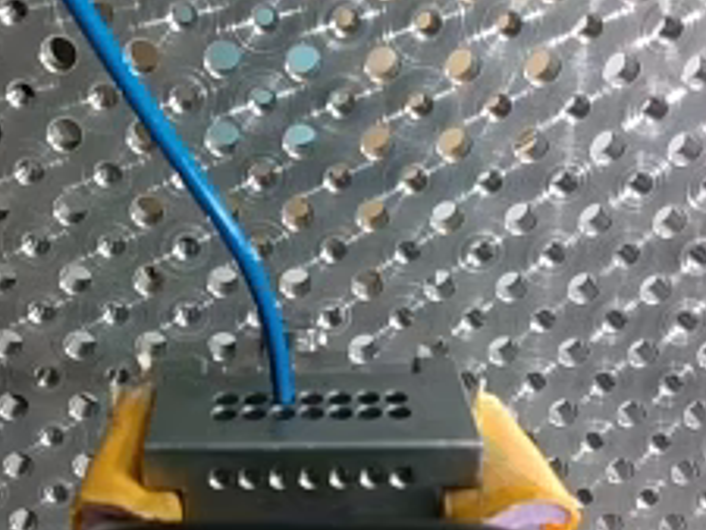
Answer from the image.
The surface at (80, 349) has a depth from the camera of 26.2 cm.
From where the picture was taken, the surface at (324, 177) is about 24.9 cm away.
The depth of the surface at (243, 86) is 23.8 cm.
The distance of the surface at (475, 64) from the surface at (243, 86) is about 5.9 cm.
By my estimate, the surface at (676, 450) is 29.2 cm from the camera.
The scene depth at the surface at (475, 64) is 24.2 cm.
In camera coordinates, the surface at (509, 214) has a depth of 25.9 cm.
